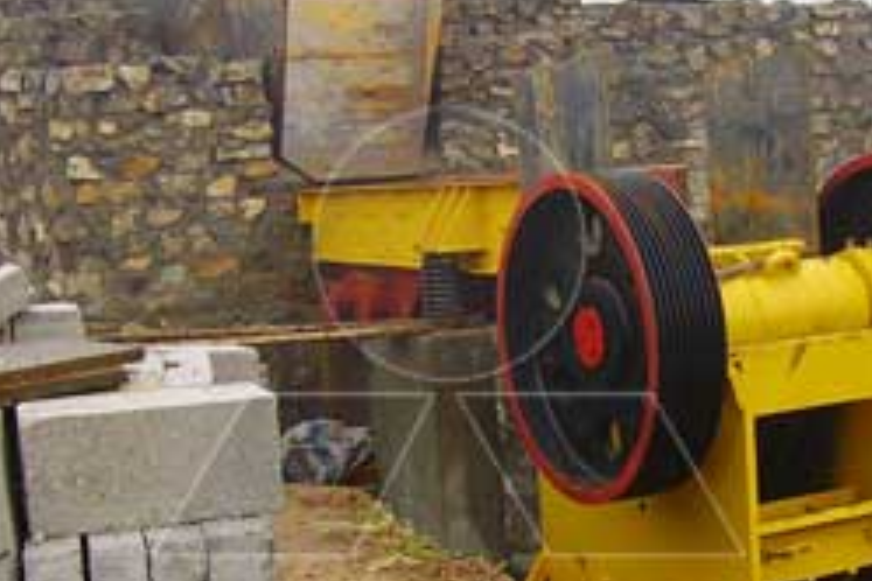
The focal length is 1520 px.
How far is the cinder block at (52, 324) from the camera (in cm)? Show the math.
Edges: (9, 324), (85, 321)
Real size ≈ 22.0 cm
Size in pixels = √((85 − 9)² + (324 − 321)²) = 76 px
Depth = focal length × real size ÷ size in pixels = 1520 × 22.0 ÷ 76 = 440.0 cm
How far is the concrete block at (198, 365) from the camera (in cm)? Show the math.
Edges: (144, 367), (263, 362)
Real size ≈ 28.4 cm
Size in pixels = √((263 − 144)² + (367 − 362)²) = 119 px
Depth = focal length × real size ÷ size in pixels = 1520 × 28.4 ÷ 119 = 362.8 cm
